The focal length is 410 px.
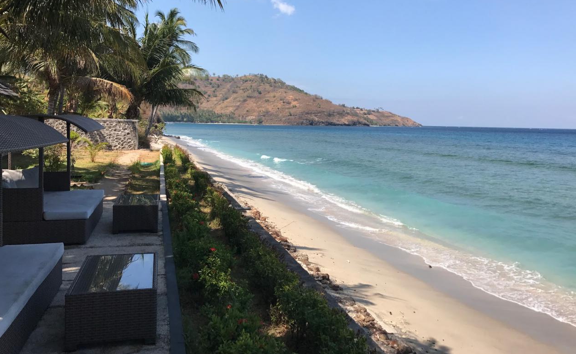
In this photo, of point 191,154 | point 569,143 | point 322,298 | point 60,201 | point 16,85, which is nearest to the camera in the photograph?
point 322,298

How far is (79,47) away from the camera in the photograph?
10088mm

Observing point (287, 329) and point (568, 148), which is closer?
point (287, 329)

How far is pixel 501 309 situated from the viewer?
5919 mm

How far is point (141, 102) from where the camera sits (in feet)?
65.9

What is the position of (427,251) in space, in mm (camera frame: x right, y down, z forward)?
(2845, 1536, 8444)

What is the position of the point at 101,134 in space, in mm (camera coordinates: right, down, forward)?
(-7937, -1812, 17628)

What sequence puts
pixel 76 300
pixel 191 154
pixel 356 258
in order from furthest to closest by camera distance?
1. pixel 191 154
2. pixel 356 258
3. pixel 76 300

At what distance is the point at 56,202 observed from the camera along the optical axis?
555cm

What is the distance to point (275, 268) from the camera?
433 cm

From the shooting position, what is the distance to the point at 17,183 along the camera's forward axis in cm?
601

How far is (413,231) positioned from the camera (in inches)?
394

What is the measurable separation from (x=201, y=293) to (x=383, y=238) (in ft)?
19.5

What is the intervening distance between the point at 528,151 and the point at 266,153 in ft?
100.0

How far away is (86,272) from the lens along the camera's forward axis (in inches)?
130

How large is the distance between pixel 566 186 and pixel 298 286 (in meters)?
20.4

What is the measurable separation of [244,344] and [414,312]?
11.3ft

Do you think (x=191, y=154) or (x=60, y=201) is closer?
(x=60, y=201)

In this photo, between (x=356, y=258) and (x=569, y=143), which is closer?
(x=356, y=258)

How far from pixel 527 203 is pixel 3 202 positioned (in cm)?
1557

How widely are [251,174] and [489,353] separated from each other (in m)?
15.5

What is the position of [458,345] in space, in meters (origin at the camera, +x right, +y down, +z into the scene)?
(1.96, 1.94, 4.74)

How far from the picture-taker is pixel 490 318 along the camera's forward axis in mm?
5631
